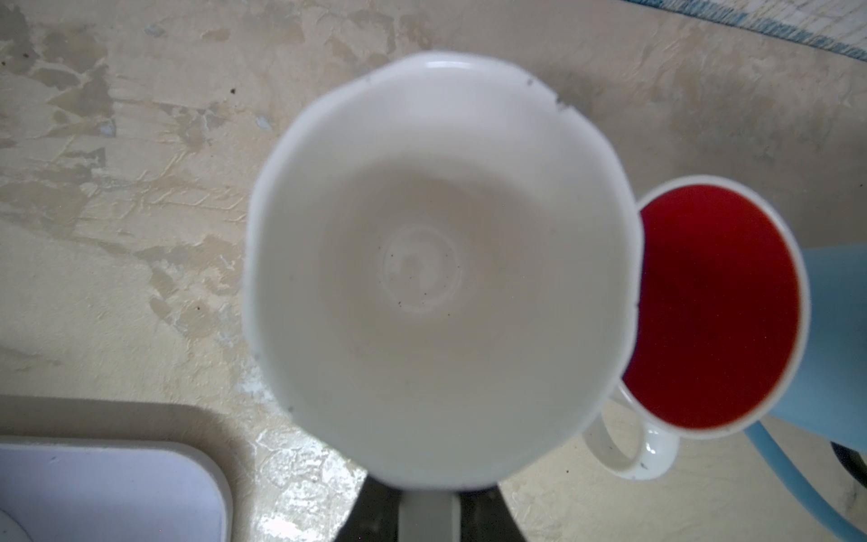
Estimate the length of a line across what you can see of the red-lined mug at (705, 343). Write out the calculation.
True span: about 8.5 cm
Edges: (683, 437), (743, 186)
Span in the image = sqrt((743 - 683)^2 + (437 - 186)^2) = 258 px
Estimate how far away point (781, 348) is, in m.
0.112
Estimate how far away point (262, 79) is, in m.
0.167
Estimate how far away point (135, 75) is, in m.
0.159
